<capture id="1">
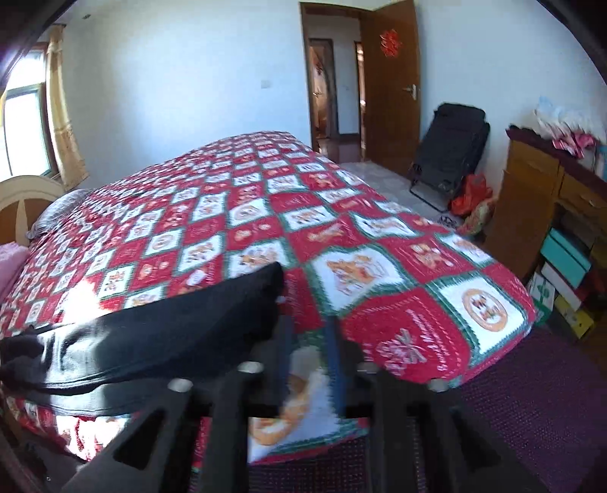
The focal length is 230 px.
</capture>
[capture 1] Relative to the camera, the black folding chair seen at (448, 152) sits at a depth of 142.1 centimetres.
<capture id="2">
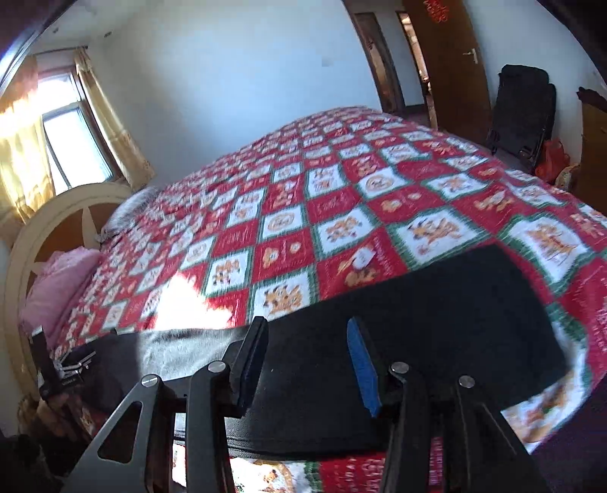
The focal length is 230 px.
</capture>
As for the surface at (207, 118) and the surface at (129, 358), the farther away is the surface at (207, 118).
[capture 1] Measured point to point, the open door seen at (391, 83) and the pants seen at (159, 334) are 271.8 centimetres apart.
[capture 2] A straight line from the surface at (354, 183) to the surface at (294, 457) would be 44.3 centimetres long.
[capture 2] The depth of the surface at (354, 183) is 43.8 centimetres.
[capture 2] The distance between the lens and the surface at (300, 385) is 14.5 centimetres.
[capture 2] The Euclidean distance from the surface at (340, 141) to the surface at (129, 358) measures 78.9 centimetres.
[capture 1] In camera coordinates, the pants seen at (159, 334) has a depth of 16.8 centimetres.
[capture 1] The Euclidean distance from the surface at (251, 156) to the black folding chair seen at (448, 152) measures 150.2 centimetres.
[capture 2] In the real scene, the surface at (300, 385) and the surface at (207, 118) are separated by 257.2 centimetres, point to point.
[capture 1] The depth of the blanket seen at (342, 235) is 28.1 centimetres.
